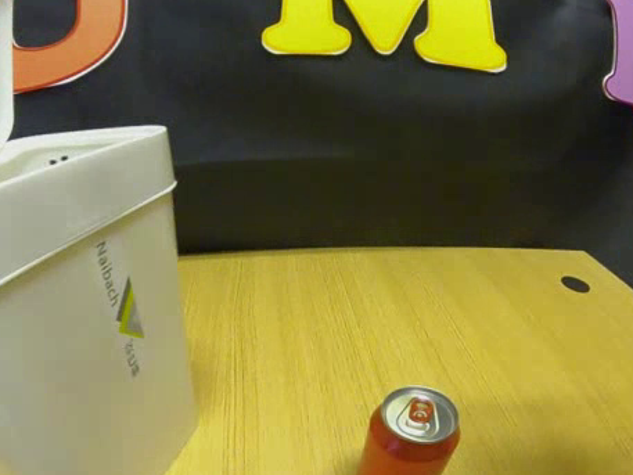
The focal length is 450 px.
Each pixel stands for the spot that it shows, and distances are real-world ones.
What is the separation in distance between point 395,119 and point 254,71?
0.625 feet

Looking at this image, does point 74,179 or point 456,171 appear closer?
point 74,179

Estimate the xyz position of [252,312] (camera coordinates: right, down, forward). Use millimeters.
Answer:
(-77, 102, 524)

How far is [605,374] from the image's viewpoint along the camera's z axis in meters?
0.431

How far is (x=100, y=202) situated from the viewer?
19.8cm

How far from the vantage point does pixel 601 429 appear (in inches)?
13.72

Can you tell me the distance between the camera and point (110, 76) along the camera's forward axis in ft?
1.577

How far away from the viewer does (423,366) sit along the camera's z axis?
1.450 ft

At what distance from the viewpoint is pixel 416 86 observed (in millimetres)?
547

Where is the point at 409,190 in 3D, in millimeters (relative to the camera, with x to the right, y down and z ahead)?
(132, -80, 625)

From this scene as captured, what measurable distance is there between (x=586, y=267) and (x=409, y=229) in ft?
1.172

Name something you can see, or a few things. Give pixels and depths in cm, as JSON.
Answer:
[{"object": "pale wood-grain desk", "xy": [599, 410], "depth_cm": 37.5}, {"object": "orange pop can", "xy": [406, 447], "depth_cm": 22.8}, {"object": "white bin", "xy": [24, 312], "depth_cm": 16.0}]

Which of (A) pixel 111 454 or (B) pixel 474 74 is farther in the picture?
(B) pixel 474 74

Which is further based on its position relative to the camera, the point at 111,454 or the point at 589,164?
the point at 589,164

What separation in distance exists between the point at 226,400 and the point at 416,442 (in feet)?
0.705

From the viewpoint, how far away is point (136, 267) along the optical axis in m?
0.238

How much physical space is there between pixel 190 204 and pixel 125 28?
288 millimetres

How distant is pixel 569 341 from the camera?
0.492m
